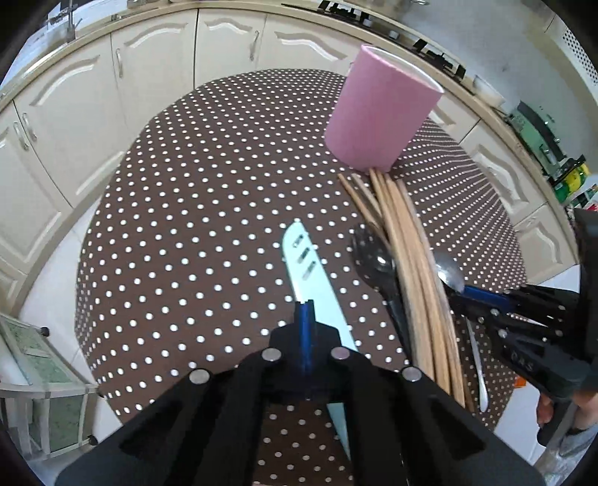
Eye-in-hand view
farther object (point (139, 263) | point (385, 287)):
point (385, 287)
